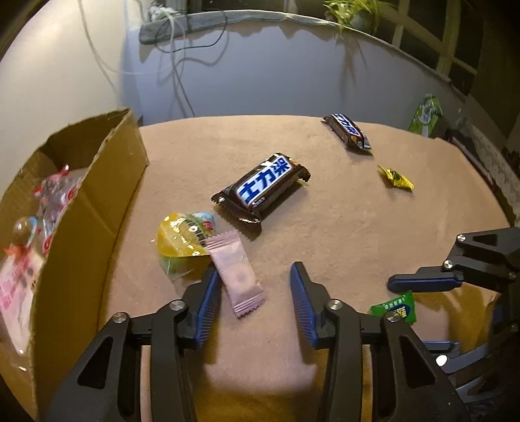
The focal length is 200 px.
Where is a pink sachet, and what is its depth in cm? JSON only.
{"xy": [236, 273], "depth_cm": 11.0}
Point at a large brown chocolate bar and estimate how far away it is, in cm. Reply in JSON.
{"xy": [262, 188], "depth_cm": 14.2}
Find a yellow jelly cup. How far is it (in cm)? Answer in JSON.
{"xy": [182, 240], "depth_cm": 11.1}
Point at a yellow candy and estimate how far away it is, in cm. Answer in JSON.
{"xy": [395, 177], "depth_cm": 17.5}
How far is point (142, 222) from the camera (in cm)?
14.1
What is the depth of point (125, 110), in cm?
13.7
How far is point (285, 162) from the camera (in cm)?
15.7
